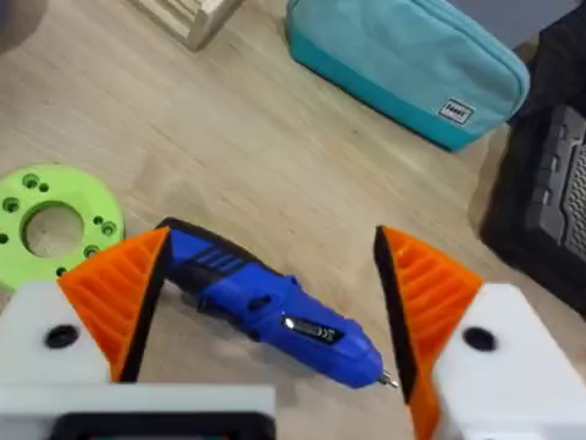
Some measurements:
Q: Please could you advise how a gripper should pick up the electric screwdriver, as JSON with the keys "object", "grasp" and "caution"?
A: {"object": "electric screwdriver", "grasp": "close the fingers across the middle of the body", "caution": "avoid gripping the metal tip or pressing any buttons"}
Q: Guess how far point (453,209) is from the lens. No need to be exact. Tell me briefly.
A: Roughly 459 millimetres from the viewpoint.
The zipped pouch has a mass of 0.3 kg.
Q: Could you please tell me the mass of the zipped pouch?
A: The zipped pouch has a mass of 0.3 kg.
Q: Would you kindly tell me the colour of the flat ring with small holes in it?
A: Lime green
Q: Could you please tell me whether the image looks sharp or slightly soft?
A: Slightly soft
